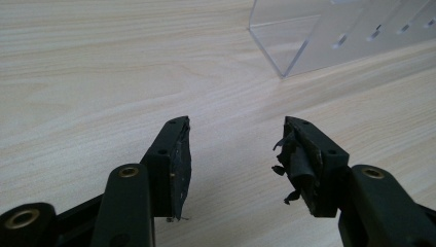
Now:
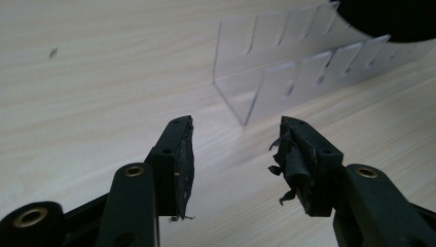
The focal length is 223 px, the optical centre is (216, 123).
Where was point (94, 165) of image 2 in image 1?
[114, 100]
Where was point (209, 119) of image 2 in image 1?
[243, 67]
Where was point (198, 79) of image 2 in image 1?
[232, 23]
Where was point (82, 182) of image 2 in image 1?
[102, 117]
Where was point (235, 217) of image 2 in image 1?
[272, 172]
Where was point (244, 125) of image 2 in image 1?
[282, 76]
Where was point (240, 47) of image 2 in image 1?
out of view
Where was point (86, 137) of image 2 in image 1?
[106, 70]
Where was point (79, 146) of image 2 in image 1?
[98, 79]
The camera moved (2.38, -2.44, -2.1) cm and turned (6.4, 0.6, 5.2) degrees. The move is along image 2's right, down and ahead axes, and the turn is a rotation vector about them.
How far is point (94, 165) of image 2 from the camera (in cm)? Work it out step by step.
Same point in image 1: (114, 100)
Lens distortion: small
With the camera's turn undone = (114, 100) rotated by (-6.4, -0.6, -5.2) degrees = (111, 134)
Disparity in y = 134 − 165 = -31 px
Pixels from centre = 134 − 123 = 11 px
Depth = (focal length × move down − pixels from centre × move ahead) / disparity = (223 × (-2.44) − 11 × (-2.1)) / (-31) = (-544.12 − (-23.1)) / (-31) = -521.02 / (-31) = 16.8 cm
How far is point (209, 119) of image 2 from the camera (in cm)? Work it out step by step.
Same point in image 1: (243, 67)
Lens distortion: small
With the camera's turn undone = (243, 67) rotated by (-6.4, -0.6, -5.2) degrees = (236, 91)
Disparity in y = 91 − 119 = -28 px
Pixels from centre = 91 − 123 = -32 px
Depth = (focal length × move down − pixels from centre × move ahead) / disparity = (223 × (-2.44) − (-32) × (-2.1)) / (-28) = (-544.12 − 67.2) / (-28) = -611.32 / (-28) = 21.8 cm
